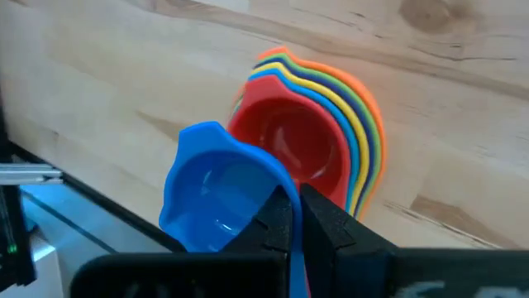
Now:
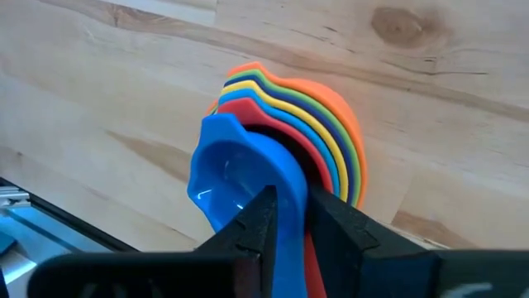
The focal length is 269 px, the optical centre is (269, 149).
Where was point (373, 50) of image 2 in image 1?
[400, 36]
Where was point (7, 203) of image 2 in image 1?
[41, 179]
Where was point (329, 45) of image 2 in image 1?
[357, 30]
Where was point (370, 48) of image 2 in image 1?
[397, 34]
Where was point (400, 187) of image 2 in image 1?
[420, 172]
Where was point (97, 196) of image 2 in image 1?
[125, 175]
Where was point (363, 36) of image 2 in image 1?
[391, 21]
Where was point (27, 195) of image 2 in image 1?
[60, 173]
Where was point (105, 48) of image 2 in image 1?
[142, 33]
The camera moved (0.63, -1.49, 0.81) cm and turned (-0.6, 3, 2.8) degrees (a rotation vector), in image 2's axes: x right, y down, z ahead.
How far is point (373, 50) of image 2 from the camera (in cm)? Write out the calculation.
Same point in image 1: (400, 36)
Lens distortion: small
Corrected for the turn = (400, 36) rotated by (0.6, -3, -2.8) degrees = (378, 30)
Shift in y = 30 - 50 = -20 px
Pixels from centre = 30 - 149 = -119 px
Depth = (focal length * move down - pixels from centre * move ahead) / shift = (269 * (-1.49) - (-119) * 0.81) / (-20) = (-400.81 - (-96.39)) / (-20) = -304.42 / (-20) = 15.2 cm
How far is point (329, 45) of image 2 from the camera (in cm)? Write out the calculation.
Same point in image 1: (357, 30)
Lens distortion: small
Corrected for the turn = (357, 30) rotated by (0.6, -3, -2.8) degrees = (336, 25)
Shift in y = 25 - 45 = -20 px
Pixels from centre = 25 - 149 = -124 px
Depth = (focal length * move down - pixels from centre * move ahead) / shift = (269 * (-1.49) - (-124) * 0.81) / (-20) = (-400.81 - (-100.44)) / (-20) = -300.37 / (-20) = 15.0 cm
